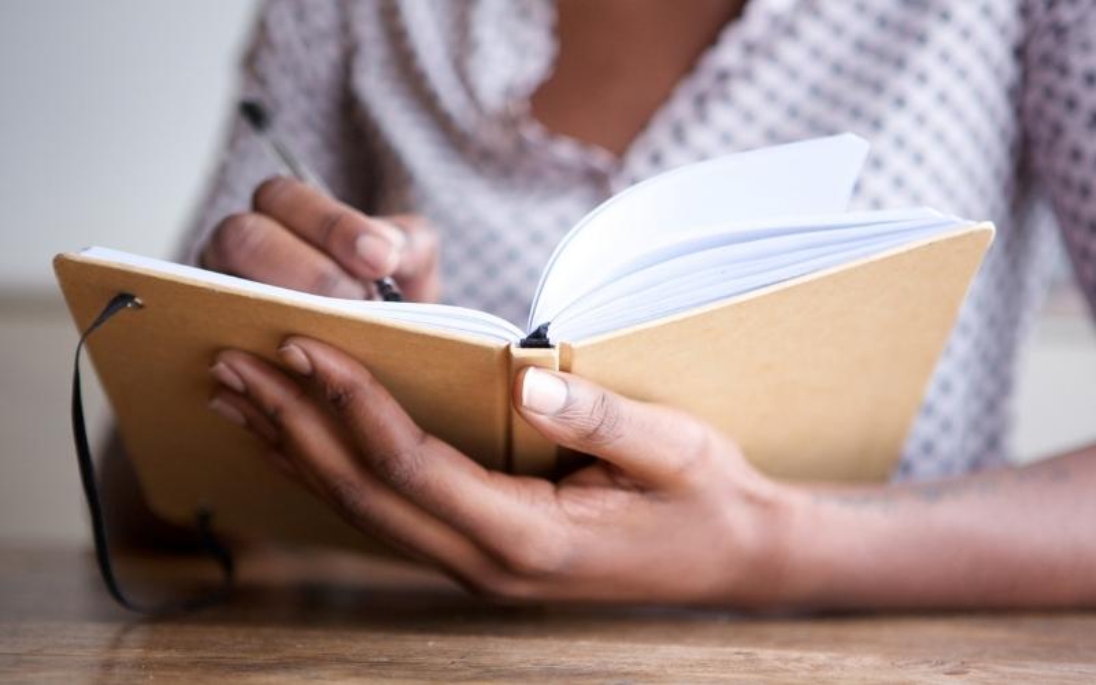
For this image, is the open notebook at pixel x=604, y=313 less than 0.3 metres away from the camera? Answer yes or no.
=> no
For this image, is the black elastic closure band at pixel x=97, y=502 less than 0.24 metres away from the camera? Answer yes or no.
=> no
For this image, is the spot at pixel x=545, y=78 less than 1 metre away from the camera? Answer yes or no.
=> yes
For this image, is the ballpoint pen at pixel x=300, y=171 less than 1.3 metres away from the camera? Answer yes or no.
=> yes
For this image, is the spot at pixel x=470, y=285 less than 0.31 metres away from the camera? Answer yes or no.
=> no
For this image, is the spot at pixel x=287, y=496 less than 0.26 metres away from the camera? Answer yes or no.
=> no
